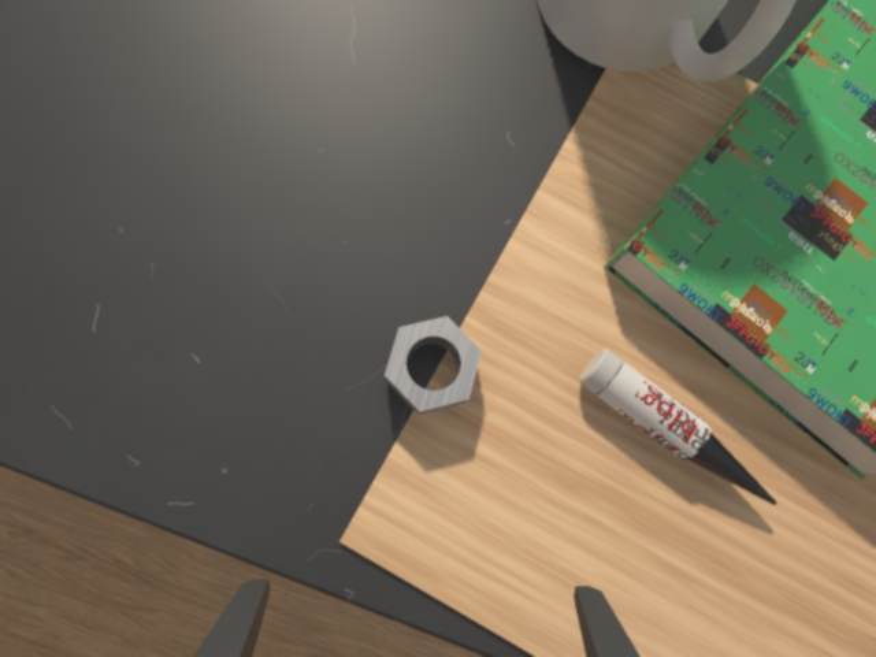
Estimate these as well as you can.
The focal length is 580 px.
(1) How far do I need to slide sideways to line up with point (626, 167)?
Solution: 8.6 centimetres to the right
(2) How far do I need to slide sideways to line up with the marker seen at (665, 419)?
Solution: 8.8 centimetres to the right
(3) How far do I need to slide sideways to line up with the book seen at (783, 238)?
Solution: 13.8 centimetres to the right
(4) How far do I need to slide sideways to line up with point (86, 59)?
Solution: 14.9 centimetres to the left
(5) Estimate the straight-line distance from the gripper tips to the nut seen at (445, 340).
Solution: roughly 10.6 centimetres
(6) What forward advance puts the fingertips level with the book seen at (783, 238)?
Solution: roughly 12.8 centimetres
